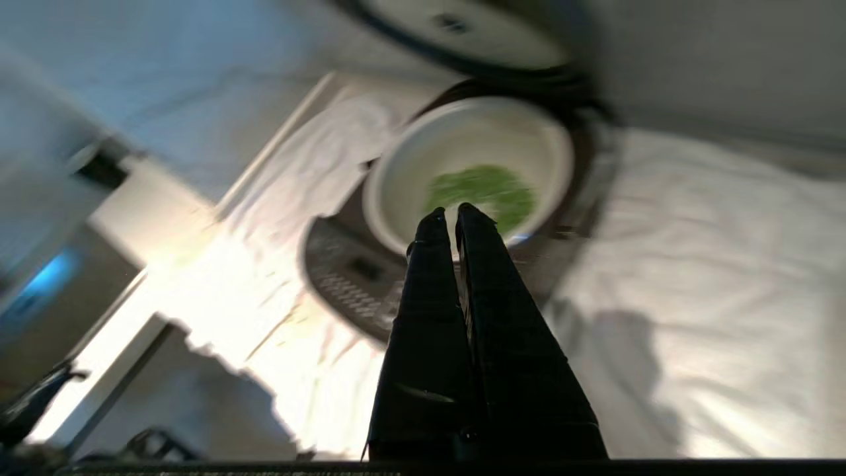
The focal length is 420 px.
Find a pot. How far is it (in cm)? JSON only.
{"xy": [462, 166], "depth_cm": 58.0}
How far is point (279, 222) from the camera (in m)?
0.798
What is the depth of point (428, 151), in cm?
56.6
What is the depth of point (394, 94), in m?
0.847
